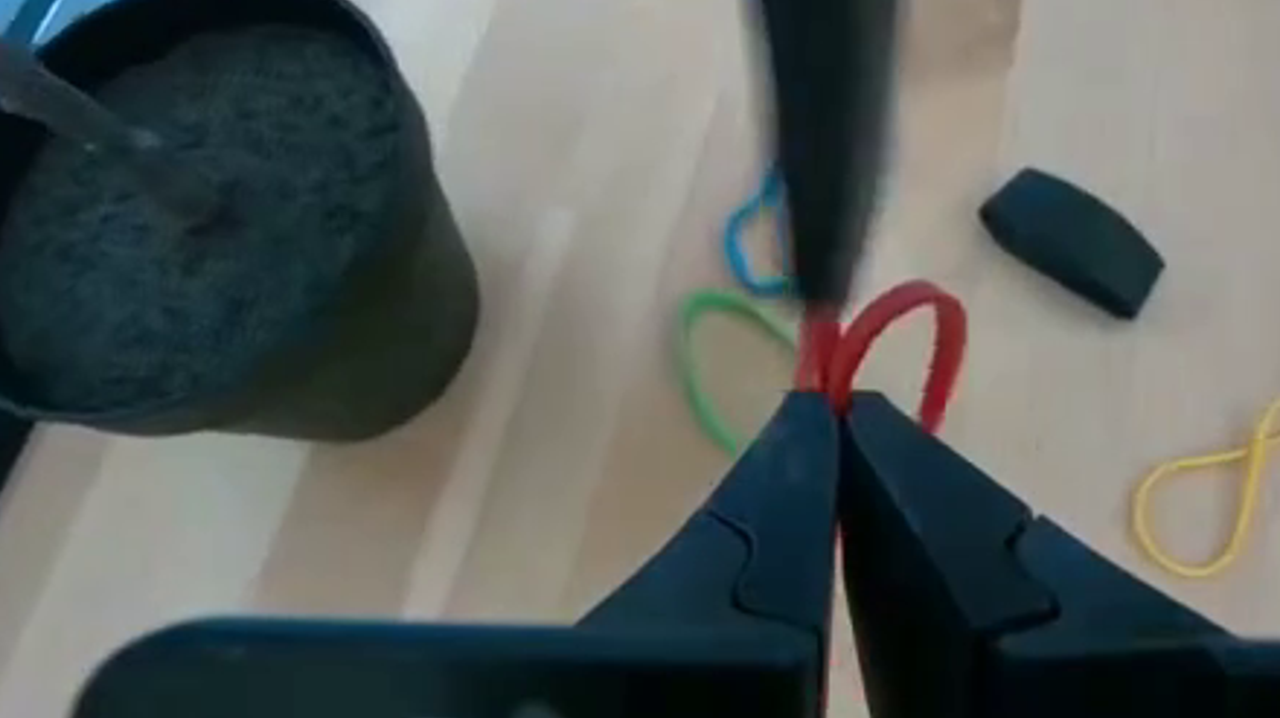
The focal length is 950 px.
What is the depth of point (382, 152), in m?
0.229
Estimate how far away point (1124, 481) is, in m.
0.255
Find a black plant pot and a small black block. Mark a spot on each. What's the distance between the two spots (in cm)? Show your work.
Black plant pot: at (341, 370), depth: about 22.9 cm
Small black block: at (1057, 231), depth: about 27.0 cm
Offset in the image plane: about 19.2 cm
Depth offset = 27.0 - 22.9 = 4.1 cm
Distance = sqrt(offset in the image plane^2 + depth offset^2) = sqrt(19.2^2 + 4.1^2) = 19.6 cm
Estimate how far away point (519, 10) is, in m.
0.352
